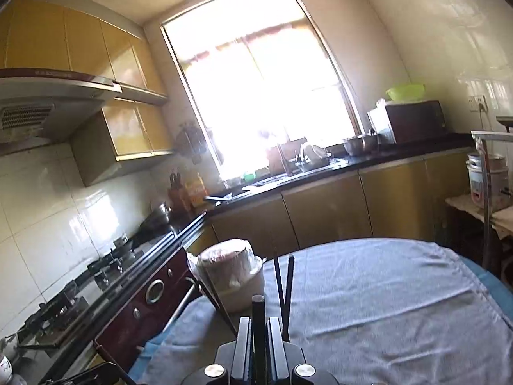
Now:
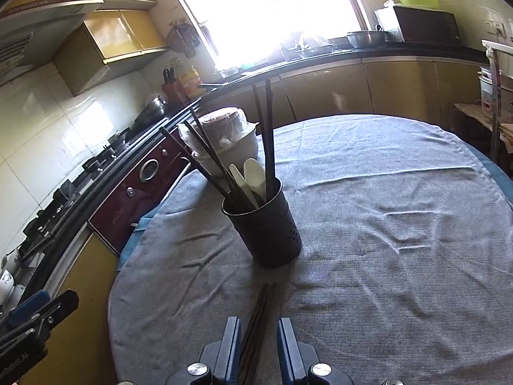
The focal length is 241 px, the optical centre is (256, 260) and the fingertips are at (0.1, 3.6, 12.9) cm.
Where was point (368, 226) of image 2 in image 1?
[374, 377]
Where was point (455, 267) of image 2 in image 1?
out of view
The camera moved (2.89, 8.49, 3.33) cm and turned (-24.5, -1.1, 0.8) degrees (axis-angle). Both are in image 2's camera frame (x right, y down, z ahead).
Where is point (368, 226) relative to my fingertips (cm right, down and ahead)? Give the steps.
Same point in image 1: (374, 377)
Lens distortion: too large to triangulate
Estimated depth ≈ 31.6 cm
Right of the camera ≈ 16.1 cm
Down from the camera ≈ -4.9 cm
Offset = (right, down, depth) - fingertips = (16.1, -4.9, 31.6) - (0.1, 3.6, 12.9) = (16.0, -8.5, 18.7) cm
Is that point where the fingertips would close? no
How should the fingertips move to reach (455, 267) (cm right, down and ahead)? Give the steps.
Same point in image 1: out of view, so can't triangulate
Estimated depth ≈ 22.0 cm
Right of the camera ≈ 24.4 cm
Down from the camera ≈ 0.8 cm
Offset = (right, down, depth) - fingertips = (24.4, 0.8, 22.0) - (0.1, 3.6, 12.9) = (24.3, -2.8, 9.1) cm
Is that point where the fingertips would close? no
